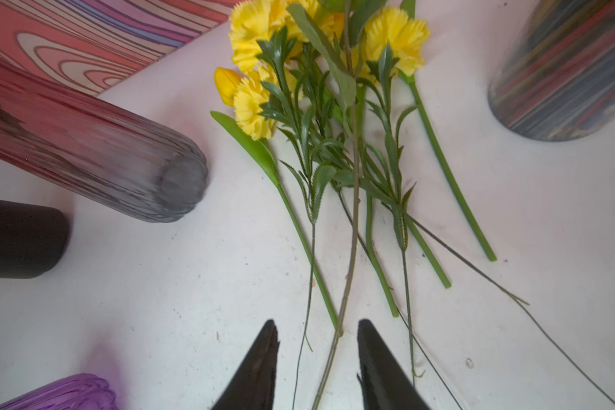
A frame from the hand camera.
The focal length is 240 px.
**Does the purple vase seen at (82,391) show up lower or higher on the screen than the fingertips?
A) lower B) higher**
A

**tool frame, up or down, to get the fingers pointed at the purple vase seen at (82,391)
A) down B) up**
A

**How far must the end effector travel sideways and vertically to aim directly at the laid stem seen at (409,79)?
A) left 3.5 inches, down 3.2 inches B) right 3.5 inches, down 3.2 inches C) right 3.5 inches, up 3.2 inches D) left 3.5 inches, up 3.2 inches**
C

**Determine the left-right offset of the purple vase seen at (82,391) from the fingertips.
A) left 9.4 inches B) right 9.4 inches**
A

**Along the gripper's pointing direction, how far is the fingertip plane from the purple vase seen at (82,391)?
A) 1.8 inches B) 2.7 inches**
B

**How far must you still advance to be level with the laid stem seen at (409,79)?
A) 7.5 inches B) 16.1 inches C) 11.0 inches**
A

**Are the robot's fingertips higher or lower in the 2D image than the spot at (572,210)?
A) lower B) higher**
A

